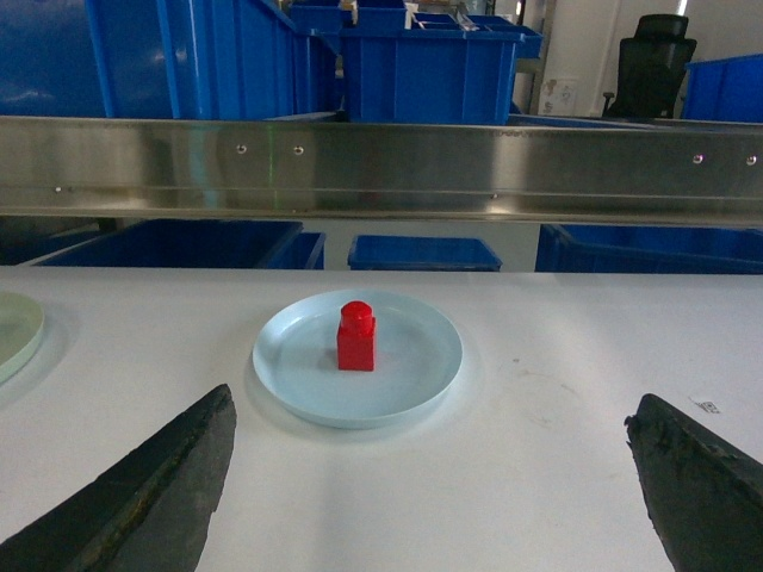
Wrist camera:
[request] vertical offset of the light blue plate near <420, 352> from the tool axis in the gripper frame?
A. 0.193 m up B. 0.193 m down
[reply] B. 0.193 m down
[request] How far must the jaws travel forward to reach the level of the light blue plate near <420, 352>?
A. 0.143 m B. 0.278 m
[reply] B. 0.278 m
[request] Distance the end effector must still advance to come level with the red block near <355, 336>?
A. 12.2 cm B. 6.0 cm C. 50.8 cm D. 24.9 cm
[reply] D. 24.9 cm
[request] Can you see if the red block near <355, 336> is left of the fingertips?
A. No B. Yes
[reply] B. Yes
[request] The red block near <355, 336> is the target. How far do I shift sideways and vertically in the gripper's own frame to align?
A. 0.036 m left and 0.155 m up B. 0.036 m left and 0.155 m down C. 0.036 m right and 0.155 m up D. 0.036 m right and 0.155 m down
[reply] B. 0.036 m left and 0.155 m down
